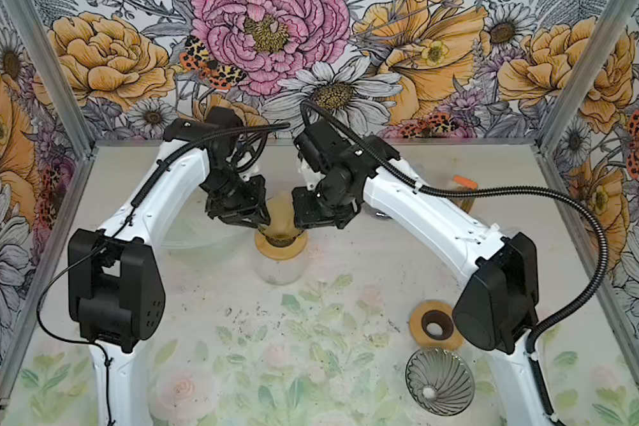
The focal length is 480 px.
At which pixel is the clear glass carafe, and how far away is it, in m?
(279, 272), 1.005 m
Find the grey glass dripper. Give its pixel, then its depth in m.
(439, 379), 0.829 m
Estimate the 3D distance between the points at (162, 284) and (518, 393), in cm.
46.4
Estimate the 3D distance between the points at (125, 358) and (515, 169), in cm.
102.2
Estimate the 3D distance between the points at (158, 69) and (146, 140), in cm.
23.9
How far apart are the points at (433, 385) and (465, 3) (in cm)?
75.1
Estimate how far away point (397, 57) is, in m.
1.10
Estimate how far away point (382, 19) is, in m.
1.03
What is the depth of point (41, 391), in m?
0.85
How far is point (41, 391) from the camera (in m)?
0.85
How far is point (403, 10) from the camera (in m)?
1.02
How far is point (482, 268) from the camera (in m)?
0.54
